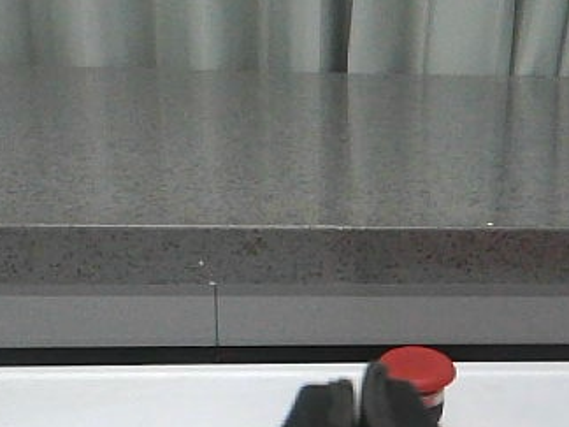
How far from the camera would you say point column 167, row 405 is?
0.54 metres
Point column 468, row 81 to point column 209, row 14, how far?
0.33 metres
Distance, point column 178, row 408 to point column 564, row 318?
0.26 metres
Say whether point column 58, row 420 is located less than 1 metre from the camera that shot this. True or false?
True
